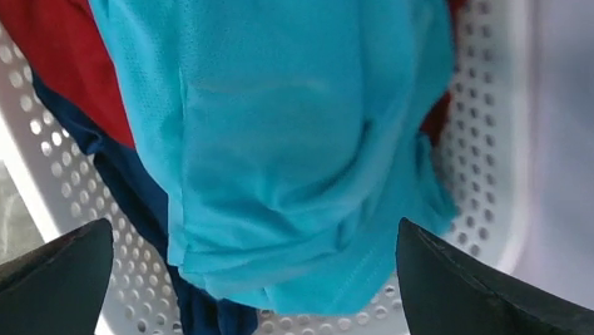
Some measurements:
Does the end effector have to travel left to line up with the white basket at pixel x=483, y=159?
[1] No [2] Yes
1
By how much should the gripper move forward to bring its tips level with the teal cloth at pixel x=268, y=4?
[1] 4.1 centimeters [2] 7.1 centimeters
1
Left/right offset of the teal cloth with respect to the end effector?
0.5 centimeters right
Give the along-axis distance from the fingertip plane to the white basket.
[1] 4.6 centimeters [2] 3.1 centimeters [3] 10.2 centimeters [4] 6.8 centimeters
3
